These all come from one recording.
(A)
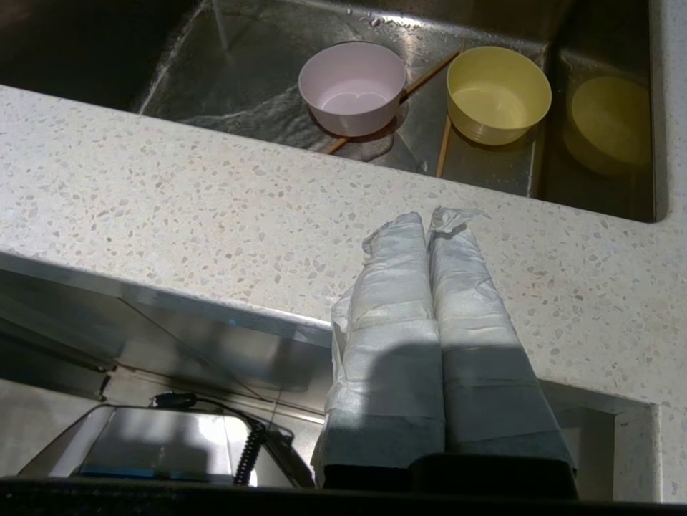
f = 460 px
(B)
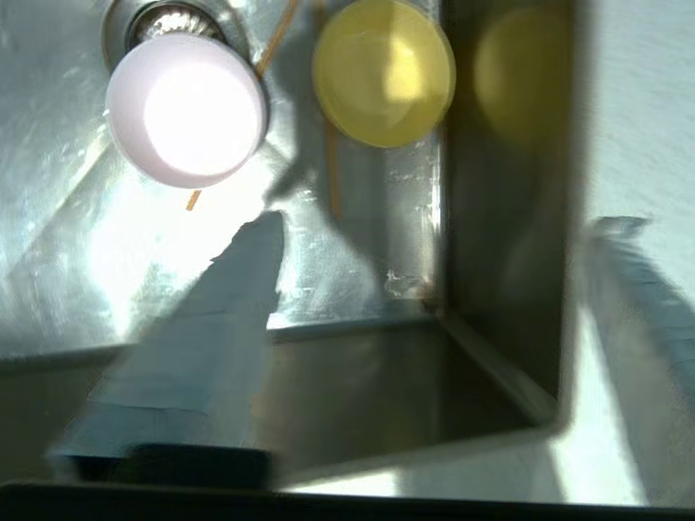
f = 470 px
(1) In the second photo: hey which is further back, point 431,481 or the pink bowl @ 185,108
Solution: The pink bowl @ 185,108.
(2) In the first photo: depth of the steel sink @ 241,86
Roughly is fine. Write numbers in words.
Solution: Fifty-seven centimetres.
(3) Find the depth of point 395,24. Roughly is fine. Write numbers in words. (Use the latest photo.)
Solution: Forty centimetres.
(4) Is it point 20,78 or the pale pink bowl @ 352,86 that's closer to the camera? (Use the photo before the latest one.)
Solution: Point 20,78.
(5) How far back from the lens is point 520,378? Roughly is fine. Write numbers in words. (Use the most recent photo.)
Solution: Thirty-five centimetres.
